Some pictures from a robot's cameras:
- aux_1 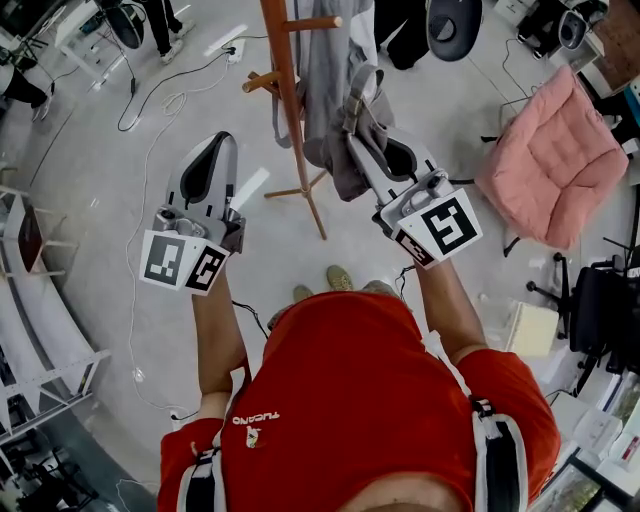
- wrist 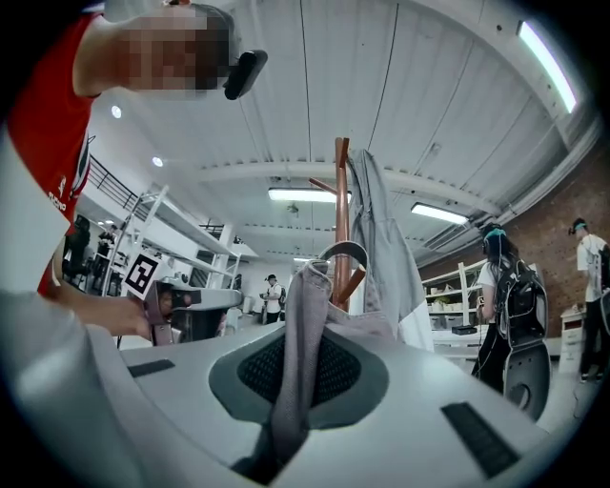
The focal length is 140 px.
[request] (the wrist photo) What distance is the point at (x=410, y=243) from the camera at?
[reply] The estimated depth of the point at (x=410, y=243) from the camera is 3.52 meters.
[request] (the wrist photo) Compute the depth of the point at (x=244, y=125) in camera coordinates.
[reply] Looking through the camera, the point at (x=244, y=125) is about 1.36 meters away.
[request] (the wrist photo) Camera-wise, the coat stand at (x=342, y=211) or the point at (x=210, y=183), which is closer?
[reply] When the coat stand at (x=342, y=211) and the point at (x=210, y=183) are compared by distance to the camera, the closer is the coat stand at (x=342, y=211).
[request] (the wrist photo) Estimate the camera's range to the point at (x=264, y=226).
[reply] The range from the camera to the point at (x=264, y=226) is 3.58 meters.
